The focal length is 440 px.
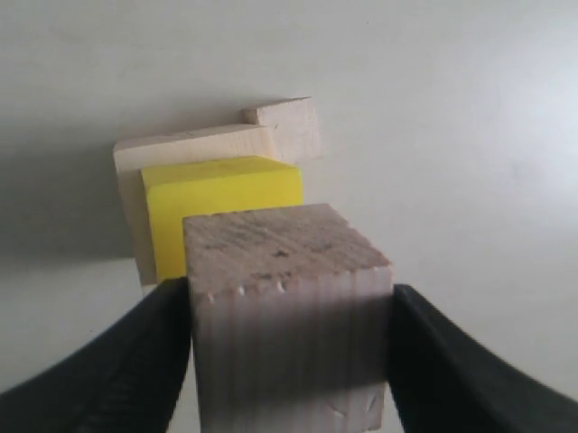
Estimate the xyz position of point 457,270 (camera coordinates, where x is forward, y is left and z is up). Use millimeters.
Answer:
(392, -149, -65)

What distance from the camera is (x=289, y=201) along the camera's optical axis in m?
0.178

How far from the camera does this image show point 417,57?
34.2 cm

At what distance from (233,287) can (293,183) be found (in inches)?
3.16

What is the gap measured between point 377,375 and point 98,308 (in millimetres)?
234

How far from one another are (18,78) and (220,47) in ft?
0.393

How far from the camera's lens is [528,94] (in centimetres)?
38.3

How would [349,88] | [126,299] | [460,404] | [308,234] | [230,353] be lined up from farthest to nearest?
1. [349,88]
2. [126,299]
3. [308,234]
4. [230,353]
5. [460,404]

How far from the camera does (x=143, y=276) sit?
222 millimetres

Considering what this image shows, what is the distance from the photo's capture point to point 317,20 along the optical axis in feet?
1.021

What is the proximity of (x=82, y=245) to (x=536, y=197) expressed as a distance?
377 millimetres

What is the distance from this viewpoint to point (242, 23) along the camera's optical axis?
0.967 ft

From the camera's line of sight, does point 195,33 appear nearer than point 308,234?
No

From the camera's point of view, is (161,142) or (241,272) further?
(161,142)

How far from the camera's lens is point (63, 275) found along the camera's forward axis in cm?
28.5

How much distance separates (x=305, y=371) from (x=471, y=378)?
48mm

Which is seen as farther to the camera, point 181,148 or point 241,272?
point 181,148

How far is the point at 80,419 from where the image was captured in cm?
5.9

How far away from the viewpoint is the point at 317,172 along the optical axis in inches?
13.06

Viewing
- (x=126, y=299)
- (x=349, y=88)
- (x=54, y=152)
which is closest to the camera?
(x=54, y=152)

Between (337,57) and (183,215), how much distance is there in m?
0.203

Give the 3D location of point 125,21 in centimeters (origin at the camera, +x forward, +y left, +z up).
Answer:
(27.1, 9.8, 10.6)

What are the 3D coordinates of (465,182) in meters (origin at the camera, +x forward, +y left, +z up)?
(0.378, -0.151, 0.011)
